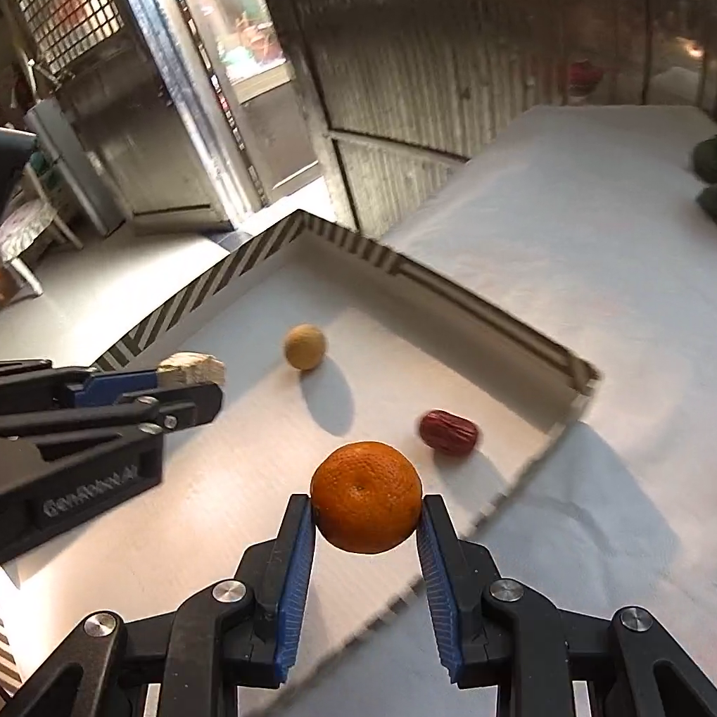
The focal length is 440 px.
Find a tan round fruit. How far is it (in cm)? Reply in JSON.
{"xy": [305, 345], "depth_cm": 22.7}
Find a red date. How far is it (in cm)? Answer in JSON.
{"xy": [449, 434], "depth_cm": 18.4}
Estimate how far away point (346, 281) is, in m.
0.270
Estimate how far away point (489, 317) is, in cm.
20.1
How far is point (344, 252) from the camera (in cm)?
26.8
